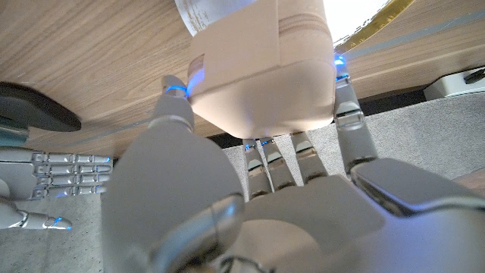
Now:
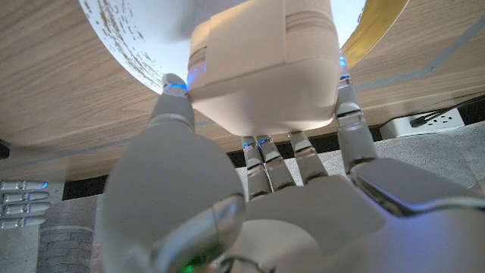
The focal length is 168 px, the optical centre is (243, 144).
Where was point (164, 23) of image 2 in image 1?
out of view
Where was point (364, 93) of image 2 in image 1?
[412, 44]
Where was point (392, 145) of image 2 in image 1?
[440, 105]
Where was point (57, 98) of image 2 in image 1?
[123, 68]
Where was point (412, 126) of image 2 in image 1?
[467, 82]
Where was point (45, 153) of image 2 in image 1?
[104, 127]
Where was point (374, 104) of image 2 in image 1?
[422, 58]
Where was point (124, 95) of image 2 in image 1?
[176, 62]
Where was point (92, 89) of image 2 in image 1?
[152, 56]
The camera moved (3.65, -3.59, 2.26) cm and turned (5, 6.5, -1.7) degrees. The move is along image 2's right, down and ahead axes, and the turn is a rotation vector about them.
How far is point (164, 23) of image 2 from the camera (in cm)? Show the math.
Match in image 1: out of view, so can't triangulate
Depth by eye ≈ 14.6 cm
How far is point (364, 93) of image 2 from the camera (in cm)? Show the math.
Match in image 1: (412, 44)
Lens distortion: small, but non-square pixels can throw off triangulation
Depth by eye ≈ 30.4 cm
